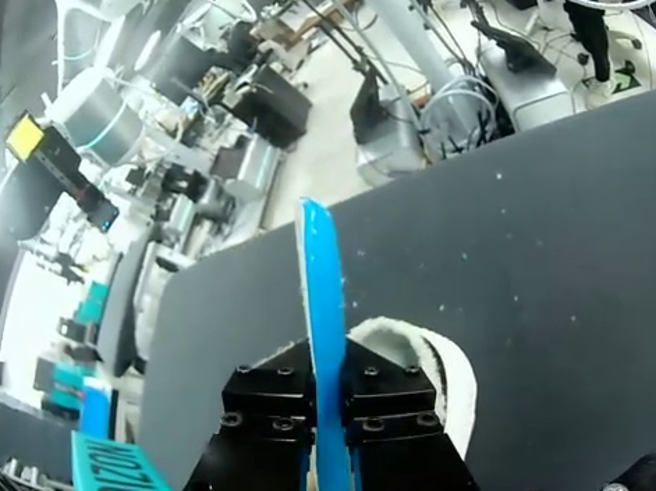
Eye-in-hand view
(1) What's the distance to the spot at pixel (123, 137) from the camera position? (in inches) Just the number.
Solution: 13.9
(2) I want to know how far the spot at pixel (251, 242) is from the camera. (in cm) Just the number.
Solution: 38.9
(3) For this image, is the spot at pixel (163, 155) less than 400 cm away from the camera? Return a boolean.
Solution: True
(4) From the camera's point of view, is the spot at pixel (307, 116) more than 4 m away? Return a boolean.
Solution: False
